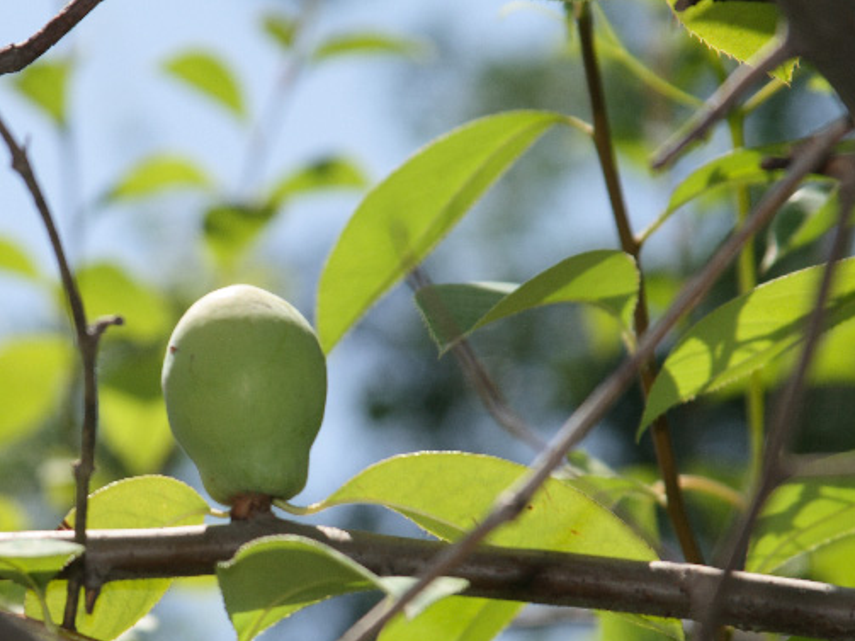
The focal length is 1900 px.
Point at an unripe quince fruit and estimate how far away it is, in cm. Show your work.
Position in the image: (245, 395)
Edge pixels: (235, 284), (255, 512)
Apparent size = sqrt((255 - 235)^2 + (512 - 284)^2) = 229 px
Physical size ≈ 4.7 cm
Depth = focal length * physical size / apparent size = 1900 * 4.7 / 229 = 39.0 cm
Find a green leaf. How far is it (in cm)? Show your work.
Position in the image: (476, 499)
Edge pixels: (347, 482), (650, 546)
Apparent size = sqrt((650 - 347)^2 + (546 - 482)^2) = 310 px
Physical size ≈ 6.3 cm
Depth = focal length * physical size / apparent size = 1900 * 6.3 / 310 = 38.6 cm
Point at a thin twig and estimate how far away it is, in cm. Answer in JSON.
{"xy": [645, 383], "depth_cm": 46.6}
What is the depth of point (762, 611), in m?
0.36
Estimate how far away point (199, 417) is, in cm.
39.6
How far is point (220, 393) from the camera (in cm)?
39.2
